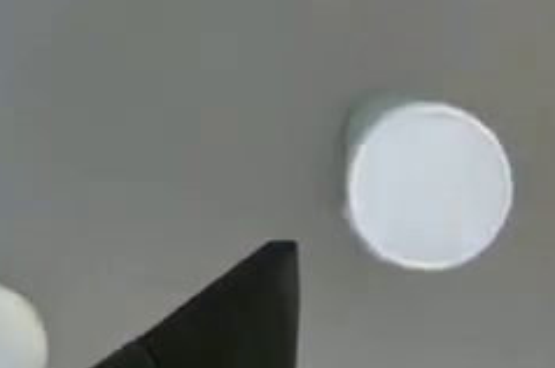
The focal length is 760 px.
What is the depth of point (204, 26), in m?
0.18
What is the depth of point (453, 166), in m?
0.12
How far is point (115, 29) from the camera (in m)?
0.18
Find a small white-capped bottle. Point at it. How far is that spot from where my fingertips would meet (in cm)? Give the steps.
Where the fingertips would meet: pixel (464, 285), depth: about 10.9 cm
Small white-capped bottle: pixel (432, 185), depth: about 12.4 cm
Forward = object depth - fingertip depth = 12.4 - 10.9 = 1.5 cm
Right of the fingertips: about -0.4 cm
Down from the fingertips: about -1.4 cm
Total distance = sqrt(forward^2 + right^2 + down^2) = sqrt(1.5^2 + (-0.4)^2 + (-1.4)^2) = 2.1 cm
